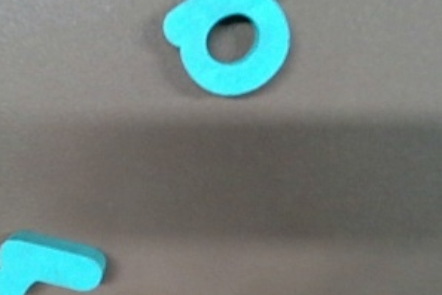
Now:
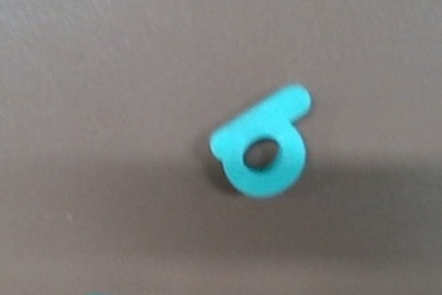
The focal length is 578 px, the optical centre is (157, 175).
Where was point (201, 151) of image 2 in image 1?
[152, 36]
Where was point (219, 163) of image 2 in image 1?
[176, 51]
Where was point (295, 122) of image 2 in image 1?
out of view
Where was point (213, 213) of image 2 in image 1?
[171, 121]
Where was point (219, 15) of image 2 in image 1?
out of view
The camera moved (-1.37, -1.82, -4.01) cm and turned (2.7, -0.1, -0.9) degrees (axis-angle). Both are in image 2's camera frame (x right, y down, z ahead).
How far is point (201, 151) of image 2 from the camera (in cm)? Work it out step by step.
In image 1: (152, 36)
Lens distortion: small
Without the rotation = (152, 36) rotated by (-2.7, 0.1, 0.9) degrees = (155, 64)
Parallax in y = 64 − 151 = -87 px
Pixels from centre = 64 − 175 = -111 px
Depth = (focal length × move down − pixels from centre × move ahead) ÷ parallax = (578 × (-1.82) − (-111) × (-4.01)) ÷ (-87) = (-1051.96 − 445.11) ÷ (-87) = -1497.07 ÷ (-87) = 17.2 cm
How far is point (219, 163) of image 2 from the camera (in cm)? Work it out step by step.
In image 1: (176, 51)
Lens distortion: small
Without the rotation = (176, 51) rotated by (-2.7, 0.1, 0.9) degrees = (179, 80)
Parallax in y = 80 − 163 = -83 px
Pixels from centre = 80 − 175 = -95 px
Depth = (focal length × move down − pixels from centre × move ahead) ÷ parallax = (578 × (-1.82) − (-95) × (-4.01)) ÷ (-83) = (-1051.96 − 380.95) ÷ (-83) = -1432.91 ÷ (-83) = 17.3 cm
